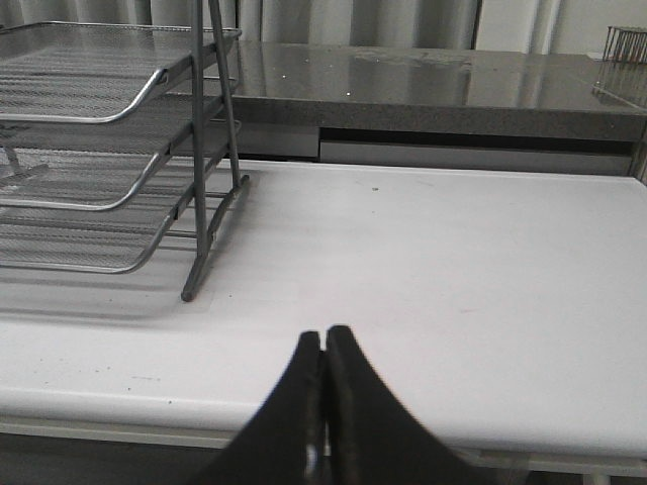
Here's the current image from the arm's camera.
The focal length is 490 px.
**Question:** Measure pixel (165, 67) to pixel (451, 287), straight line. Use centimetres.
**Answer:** Roughly 30.3 cm

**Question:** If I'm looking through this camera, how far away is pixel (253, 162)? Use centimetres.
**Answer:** Roughly 74.2 cm

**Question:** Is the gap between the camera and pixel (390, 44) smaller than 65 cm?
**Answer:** No

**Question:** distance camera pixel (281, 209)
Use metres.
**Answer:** Roughly 0.601 m

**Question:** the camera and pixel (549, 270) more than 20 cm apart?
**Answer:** Yes

